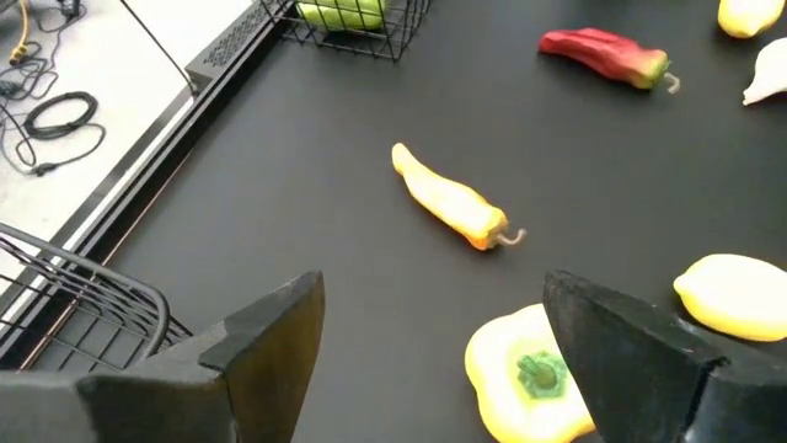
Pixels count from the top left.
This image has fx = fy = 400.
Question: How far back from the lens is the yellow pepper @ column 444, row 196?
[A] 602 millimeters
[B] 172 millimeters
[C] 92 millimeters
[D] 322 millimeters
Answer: D

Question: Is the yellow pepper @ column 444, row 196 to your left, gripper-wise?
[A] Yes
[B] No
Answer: B

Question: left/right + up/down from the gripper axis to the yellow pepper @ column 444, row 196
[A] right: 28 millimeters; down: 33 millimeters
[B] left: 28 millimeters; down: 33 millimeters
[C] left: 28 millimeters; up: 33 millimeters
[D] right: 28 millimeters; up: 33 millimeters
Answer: A

